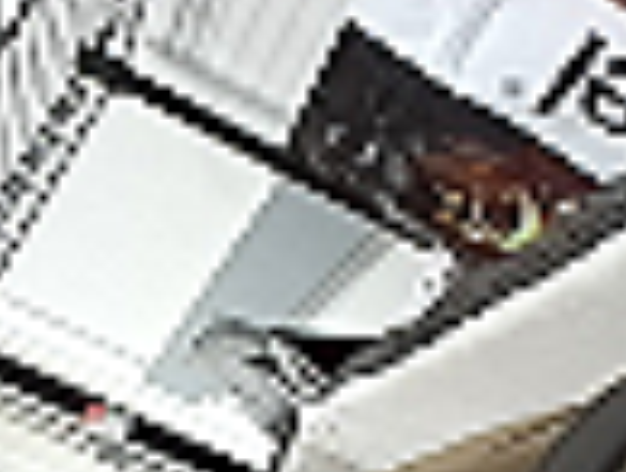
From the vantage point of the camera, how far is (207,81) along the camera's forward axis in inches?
34.61

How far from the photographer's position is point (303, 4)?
29.63 inches

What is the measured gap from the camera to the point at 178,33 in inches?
33.01

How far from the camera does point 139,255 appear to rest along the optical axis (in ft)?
4.27

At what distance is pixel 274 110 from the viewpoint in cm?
87.8

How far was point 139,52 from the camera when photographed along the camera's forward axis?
88.0cm

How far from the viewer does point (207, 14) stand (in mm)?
805

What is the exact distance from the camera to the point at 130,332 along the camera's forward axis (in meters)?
1.58

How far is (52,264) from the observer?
1421 mm
